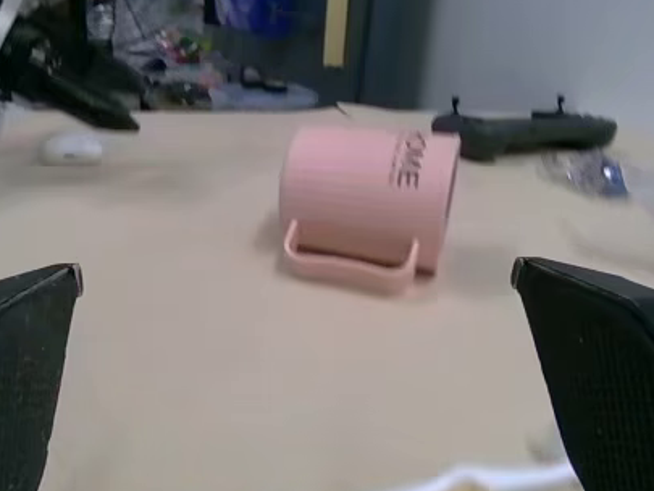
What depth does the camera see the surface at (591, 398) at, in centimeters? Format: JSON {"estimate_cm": 8.5}
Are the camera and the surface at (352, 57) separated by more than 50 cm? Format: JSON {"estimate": true}
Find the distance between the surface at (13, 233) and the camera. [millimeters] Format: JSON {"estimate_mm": 363}
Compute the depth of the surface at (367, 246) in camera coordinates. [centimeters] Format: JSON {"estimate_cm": 35.2}
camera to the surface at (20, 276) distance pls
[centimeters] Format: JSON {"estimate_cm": 8.8}
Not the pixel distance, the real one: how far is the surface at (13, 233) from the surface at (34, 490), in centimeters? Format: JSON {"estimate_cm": 32.5}
